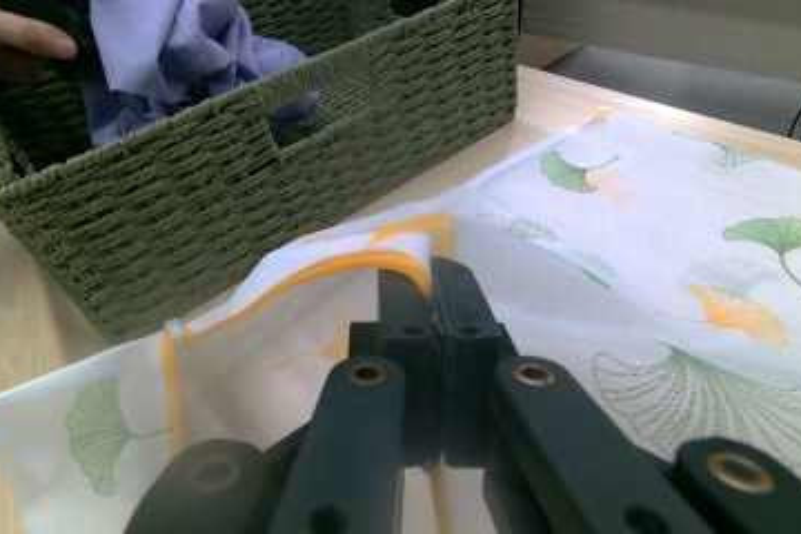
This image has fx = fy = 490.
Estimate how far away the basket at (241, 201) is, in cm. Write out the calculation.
True size ≈ 37.4 cm
Edges: (5, 226), (515, 69)
Size in pixels = √((515 − 5)² + (226 − 69)²) = 534 px
Depth = focal length × true size / size in pixels = 490 × 37.4 / 534 = 34.3 cm
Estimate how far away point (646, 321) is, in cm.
25.4
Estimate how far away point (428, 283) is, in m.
0.10
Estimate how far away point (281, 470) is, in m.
0.06
